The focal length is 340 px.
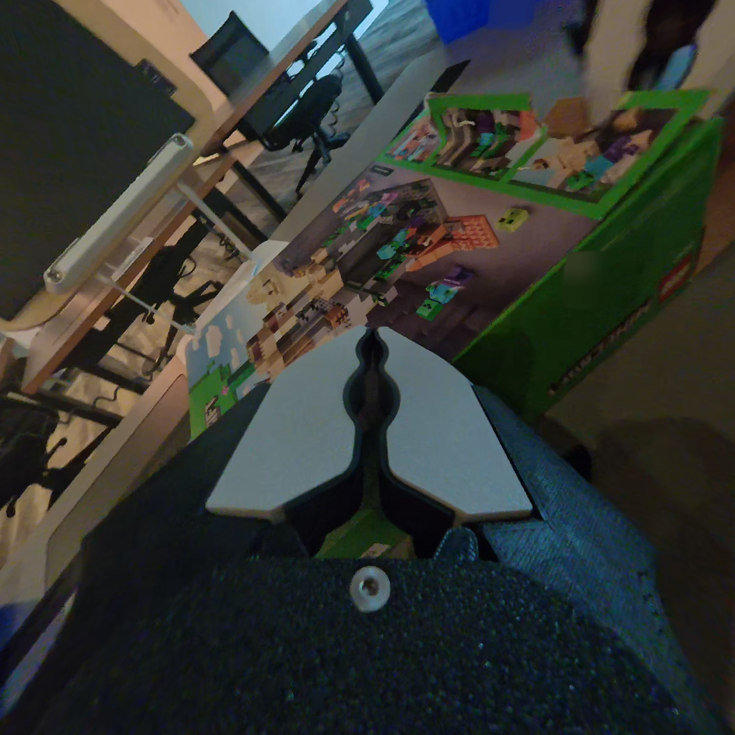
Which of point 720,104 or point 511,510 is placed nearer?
point 511,510

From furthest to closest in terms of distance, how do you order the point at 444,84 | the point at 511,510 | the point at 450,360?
the point at 444,84 → the point at 450,360 → the point at 511,510

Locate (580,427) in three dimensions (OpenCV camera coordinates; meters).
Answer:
(0.109, 0.030, 0.172)

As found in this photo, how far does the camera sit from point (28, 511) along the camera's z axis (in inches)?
97.70

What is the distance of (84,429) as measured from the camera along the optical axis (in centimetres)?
272.7

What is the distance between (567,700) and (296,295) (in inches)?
8.08

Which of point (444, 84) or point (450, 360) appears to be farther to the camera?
point (444, 84)

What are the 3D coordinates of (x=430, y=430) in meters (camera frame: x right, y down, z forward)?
(0.015, 0.015, 0.081)

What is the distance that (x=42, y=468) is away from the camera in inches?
70.54

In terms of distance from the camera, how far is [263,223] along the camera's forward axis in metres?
2.824

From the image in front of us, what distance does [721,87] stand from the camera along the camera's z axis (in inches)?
5.11

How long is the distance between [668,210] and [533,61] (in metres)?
0.388

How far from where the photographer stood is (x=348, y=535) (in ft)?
0.525

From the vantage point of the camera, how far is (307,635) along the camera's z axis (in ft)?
0.152

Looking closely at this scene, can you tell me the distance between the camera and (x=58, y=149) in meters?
0.339

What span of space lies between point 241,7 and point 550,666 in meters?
5.606

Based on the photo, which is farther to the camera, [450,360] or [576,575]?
[450,360]

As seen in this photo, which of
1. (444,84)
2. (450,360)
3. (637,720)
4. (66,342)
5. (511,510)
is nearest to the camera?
(637,720)

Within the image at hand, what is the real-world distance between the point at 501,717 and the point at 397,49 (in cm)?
456.1

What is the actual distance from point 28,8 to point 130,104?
0.357 ft

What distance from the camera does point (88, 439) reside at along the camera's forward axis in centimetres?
256.7

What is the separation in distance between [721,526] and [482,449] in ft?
0.423

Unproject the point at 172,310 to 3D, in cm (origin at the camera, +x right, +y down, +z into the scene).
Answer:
(-169.9, -51.7, 300.6)
